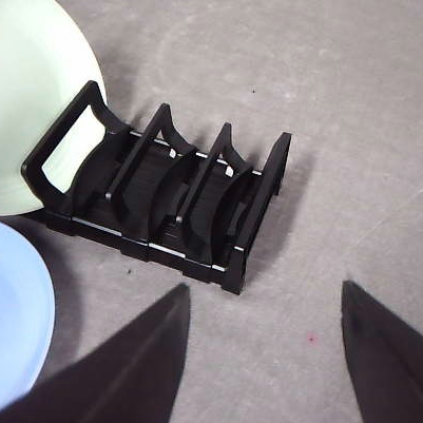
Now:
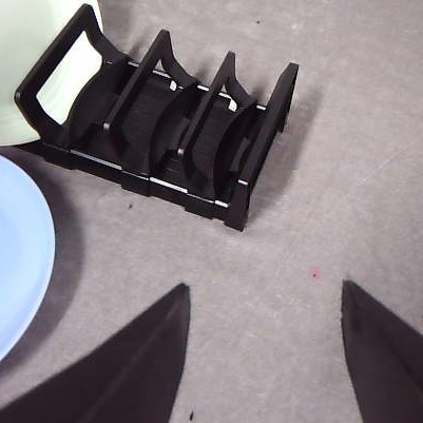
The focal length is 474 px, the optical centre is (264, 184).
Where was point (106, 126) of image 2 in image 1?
[107, 193]
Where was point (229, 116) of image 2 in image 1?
[226, 182]
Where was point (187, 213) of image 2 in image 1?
[185, 277]
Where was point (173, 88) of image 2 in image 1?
[172, 155]
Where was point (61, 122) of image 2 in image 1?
[64, 191]
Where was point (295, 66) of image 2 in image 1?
[288, 135]
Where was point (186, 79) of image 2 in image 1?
[184, 147]
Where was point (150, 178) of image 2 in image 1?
[149, 244]
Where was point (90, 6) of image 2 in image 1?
[95, 82]
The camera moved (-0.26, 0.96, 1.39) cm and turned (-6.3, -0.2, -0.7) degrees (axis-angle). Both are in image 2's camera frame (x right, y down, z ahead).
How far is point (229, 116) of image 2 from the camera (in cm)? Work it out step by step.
In image 1: (226, 182)
Lens distortion: small
Without the rotation = (226, 182) rotated by (6.3, 0.2, 0.7) degrees = (228, 129)
Disparity in y = 129 - 116 = 13 px
Pixels from centre = 129 - 184 = -55 px
Depth = (focal length * move down - pixels from centre * move ahead) / disparity = (474 * 0.96 - (-55) * 1.39) / 13 = (455.04 - (-76.45)) / 13 = 531.49 / 13 = 40.9 cm
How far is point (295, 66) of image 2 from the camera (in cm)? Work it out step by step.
In image 1: (288, 135)
Lens distortion: small
Without the rotation = (288, 135) rotated by (6.3, 0.2, 0.7) degrees = (291, 82)
Disparity in y = 82 - 66 = 16 px
Pixels from centre = 82 - 184 = -102 px
Depth = (focal length * move down - pixels from centre * move ahead) / disparity = (474 * 0.96 - (-102) * 1.39) / 16 = (455.04 - (-141.78)) / 16 = 596.82 / 16 = 37.3 cm
